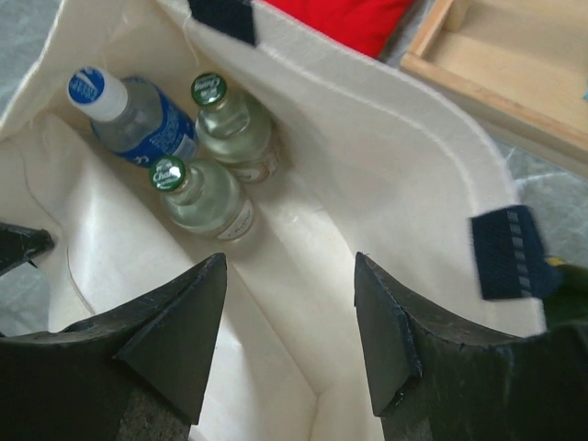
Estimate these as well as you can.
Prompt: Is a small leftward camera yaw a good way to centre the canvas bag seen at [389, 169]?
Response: no

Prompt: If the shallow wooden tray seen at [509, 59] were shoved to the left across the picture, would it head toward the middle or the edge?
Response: the middle

